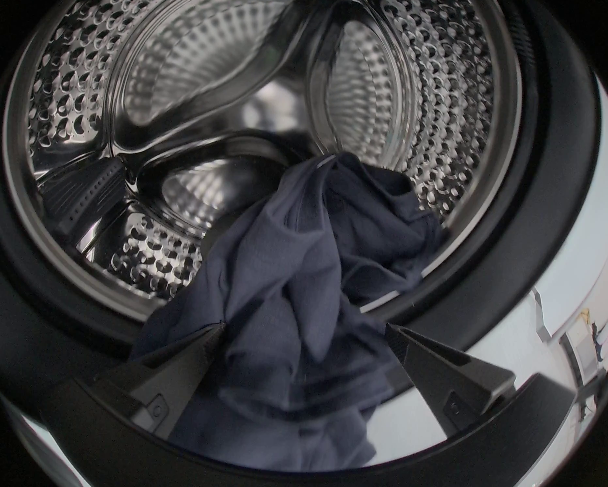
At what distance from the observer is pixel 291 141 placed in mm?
207

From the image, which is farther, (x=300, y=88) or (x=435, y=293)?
(x=300, y=88)

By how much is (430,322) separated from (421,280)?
3.8 cm

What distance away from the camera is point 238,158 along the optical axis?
0.210 m

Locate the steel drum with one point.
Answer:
(185, 92)

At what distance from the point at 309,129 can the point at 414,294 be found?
22.8 centimetres

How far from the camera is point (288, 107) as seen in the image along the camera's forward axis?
0.576 ft

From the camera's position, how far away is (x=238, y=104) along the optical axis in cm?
15.9

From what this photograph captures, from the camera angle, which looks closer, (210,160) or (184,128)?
(184,128)

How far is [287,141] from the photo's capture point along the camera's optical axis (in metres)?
0.206

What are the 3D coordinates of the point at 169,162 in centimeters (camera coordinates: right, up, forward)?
(-18.7, 11.3, 18.1)

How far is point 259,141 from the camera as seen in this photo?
0.647 ft

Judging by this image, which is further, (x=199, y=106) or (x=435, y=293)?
(x=199, y=106)

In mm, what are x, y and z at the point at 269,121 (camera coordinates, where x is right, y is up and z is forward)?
(-43, 154, 183)

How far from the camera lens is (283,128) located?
0.193 metres

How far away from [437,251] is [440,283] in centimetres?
3.2

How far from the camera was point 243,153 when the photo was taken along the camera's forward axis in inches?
8.01

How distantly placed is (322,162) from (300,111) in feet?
0.379
